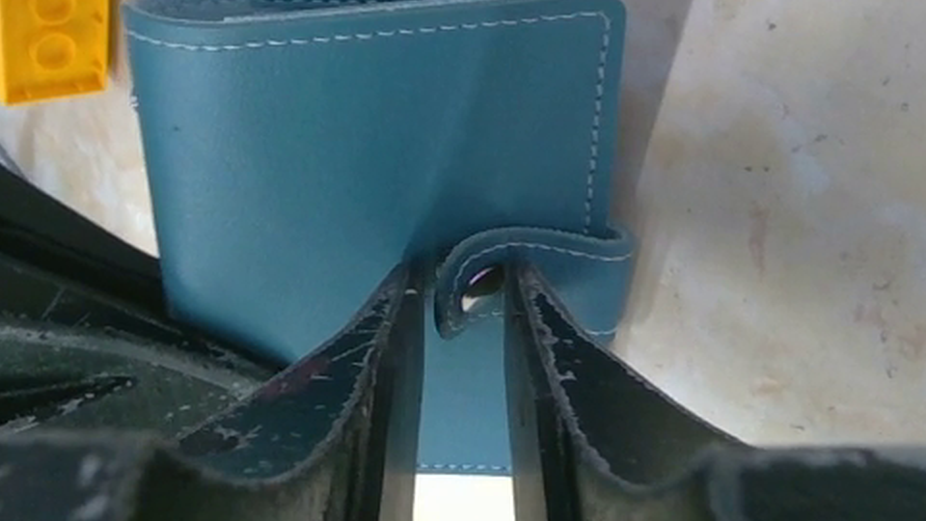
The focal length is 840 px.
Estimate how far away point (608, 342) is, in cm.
15.9
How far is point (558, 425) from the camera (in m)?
0.078
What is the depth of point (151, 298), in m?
0.150
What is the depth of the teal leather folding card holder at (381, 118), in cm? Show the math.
Actual span: about 7.8 cm
Edges: (157, 227), (612, 227)
Span in pixels = 612 - 157 = 455 px
Distance = focal length * actual span / span in pixels = 840 * 7.8 / 455 = 14.4 cm
